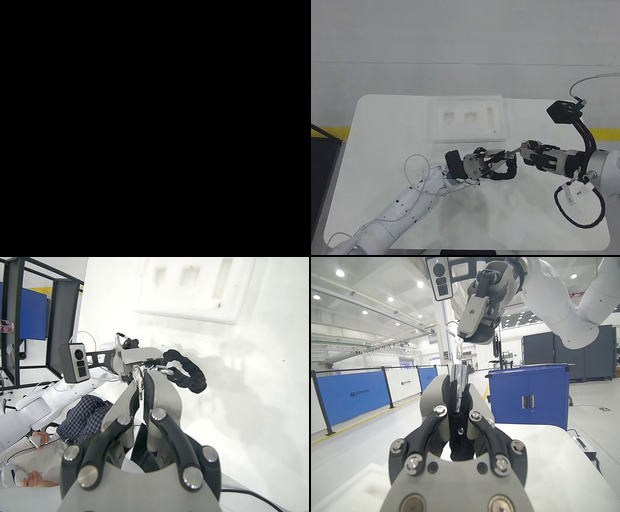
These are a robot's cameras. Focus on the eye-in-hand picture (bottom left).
In this image, the depth of the spot at pixel (158, 419) is roughly 8.5 centimetres.
Measured from the camera, the spot at pixel (65, 275) is 79.0 centimetres away.
As far as I can tell, the spot at pixel (172, 425) is 8.0 centimetres from the camera.
Of the two, the spot at pixel (241, 502) and the spot at pixel (265, 446), the one nearest the camera is the spot at pixel (265, 446).
Looking through the camera, the spot at pixel (167, 337) is about 44.0 centimetres away.
The 3D distance between the spot at pixel (155, 257) and the spot at pixel (241, 502) comes to 151.3 centimetres.
The spot at pixel (155, 257) is at a depth of 38.5 centimetres.
